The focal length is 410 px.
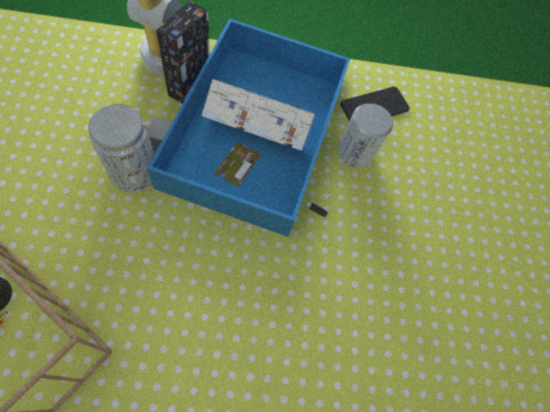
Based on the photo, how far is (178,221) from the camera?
72.7cm

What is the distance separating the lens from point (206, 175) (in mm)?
768

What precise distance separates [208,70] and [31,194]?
1.297ft

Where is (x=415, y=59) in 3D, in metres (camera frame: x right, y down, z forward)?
(0.736, -0.767, 2.188)

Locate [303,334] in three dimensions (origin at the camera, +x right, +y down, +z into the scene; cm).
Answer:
(4.6, 21.1, 66.9)

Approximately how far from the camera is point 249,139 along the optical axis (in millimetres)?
814

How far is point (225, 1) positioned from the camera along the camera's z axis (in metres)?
2.210

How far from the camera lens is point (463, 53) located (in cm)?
224.7

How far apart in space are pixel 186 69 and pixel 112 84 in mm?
181

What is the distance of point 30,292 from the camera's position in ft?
1.604

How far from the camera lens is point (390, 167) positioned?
828 millimetres

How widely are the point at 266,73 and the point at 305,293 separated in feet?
1.573

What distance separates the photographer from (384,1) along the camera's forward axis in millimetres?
2352

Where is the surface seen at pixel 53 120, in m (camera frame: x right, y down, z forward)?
(-0.425, -0.164, 0.784)

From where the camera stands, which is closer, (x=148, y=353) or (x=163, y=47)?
(x=148, y=353)

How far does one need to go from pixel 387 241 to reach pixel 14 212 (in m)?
0.661

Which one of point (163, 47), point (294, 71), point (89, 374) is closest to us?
point (89, 374)

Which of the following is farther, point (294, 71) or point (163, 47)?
point (294, 71)

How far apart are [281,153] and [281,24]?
1618 millimetres

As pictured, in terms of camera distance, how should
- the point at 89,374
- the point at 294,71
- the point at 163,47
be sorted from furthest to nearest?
the point at 294,71, the point at 163,47, the point at 89,374

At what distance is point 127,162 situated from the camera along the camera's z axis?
0.645m

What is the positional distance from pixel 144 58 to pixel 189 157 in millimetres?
235

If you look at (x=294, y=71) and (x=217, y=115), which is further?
(x=294, y=71)
